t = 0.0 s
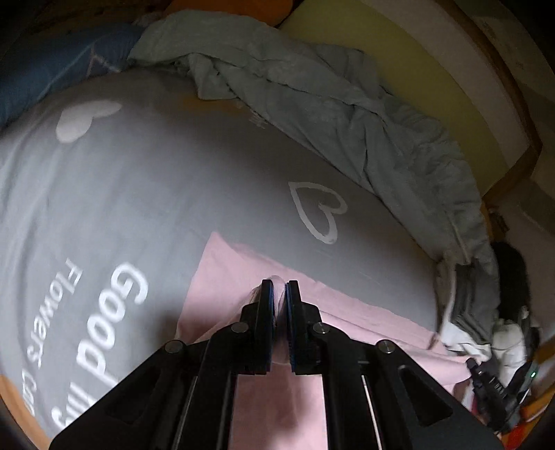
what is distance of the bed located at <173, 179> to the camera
220 mm

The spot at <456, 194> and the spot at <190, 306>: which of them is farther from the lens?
The spot at <456, 194>

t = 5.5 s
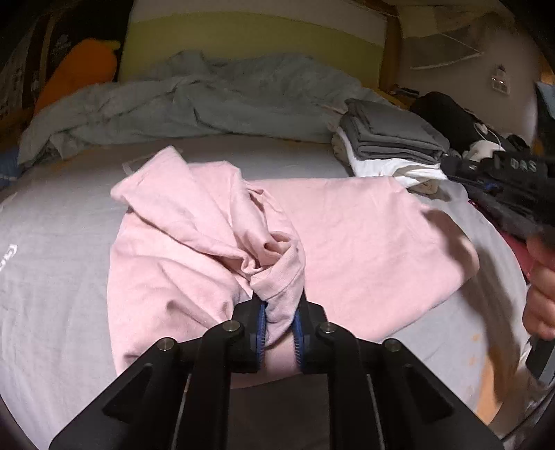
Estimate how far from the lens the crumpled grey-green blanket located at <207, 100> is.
440 mm

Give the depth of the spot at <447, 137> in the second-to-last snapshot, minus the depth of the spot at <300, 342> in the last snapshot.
504 mm

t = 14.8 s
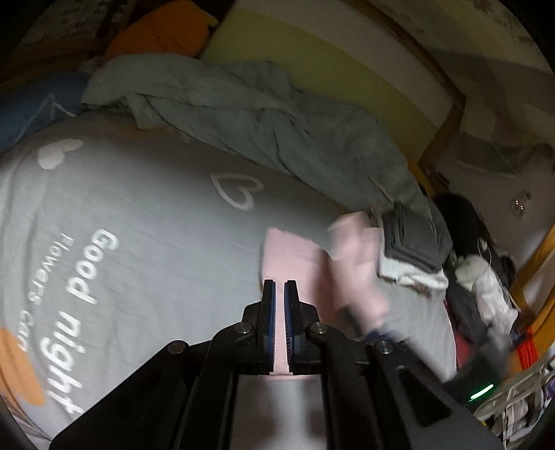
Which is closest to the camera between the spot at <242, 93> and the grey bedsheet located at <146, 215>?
The grey bedsheet located at <146, 215>

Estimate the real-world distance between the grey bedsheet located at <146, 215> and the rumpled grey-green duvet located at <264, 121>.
454 mm

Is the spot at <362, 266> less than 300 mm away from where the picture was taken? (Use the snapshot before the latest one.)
Yes

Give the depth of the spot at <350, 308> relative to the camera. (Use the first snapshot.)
241 mm

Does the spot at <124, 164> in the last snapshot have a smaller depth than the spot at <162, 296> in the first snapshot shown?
No

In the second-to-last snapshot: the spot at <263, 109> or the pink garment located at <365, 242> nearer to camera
The pink garment located at <365, 242>

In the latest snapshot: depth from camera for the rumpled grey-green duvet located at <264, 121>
568 mm

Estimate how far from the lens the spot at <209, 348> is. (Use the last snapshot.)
63 mm

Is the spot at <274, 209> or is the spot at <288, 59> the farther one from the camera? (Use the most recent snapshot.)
The spot at <288, 59>

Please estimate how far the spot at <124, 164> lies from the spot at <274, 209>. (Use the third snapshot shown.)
311 mm

